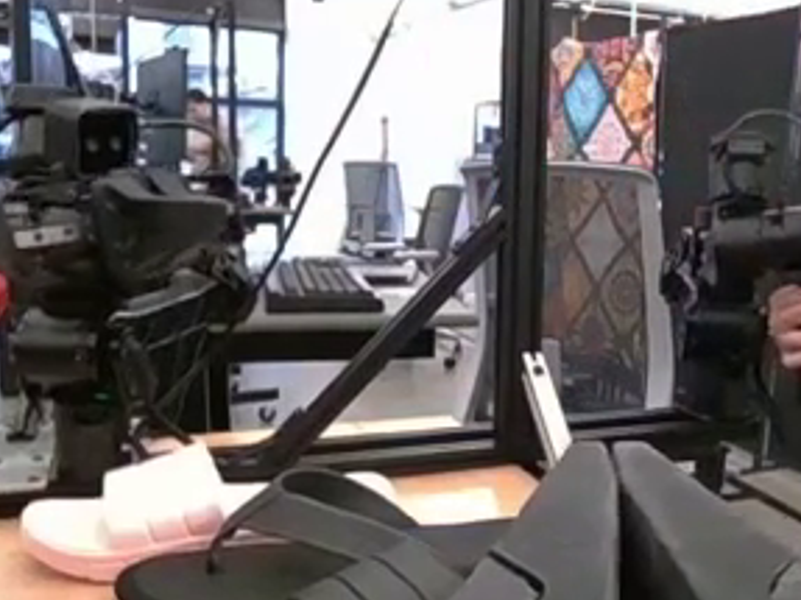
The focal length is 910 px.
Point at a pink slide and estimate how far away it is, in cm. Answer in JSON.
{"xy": [163, 509], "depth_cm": 63.3}
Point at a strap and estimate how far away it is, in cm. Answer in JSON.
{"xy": [380, 598], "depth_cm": 43.3}
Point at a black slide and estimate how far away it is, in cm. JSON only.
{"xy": [213, 595], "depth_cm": 53.9}
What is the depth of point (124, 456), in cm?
71.6
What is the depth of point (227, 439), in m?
0.873
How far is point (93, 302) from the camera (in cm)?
66.9
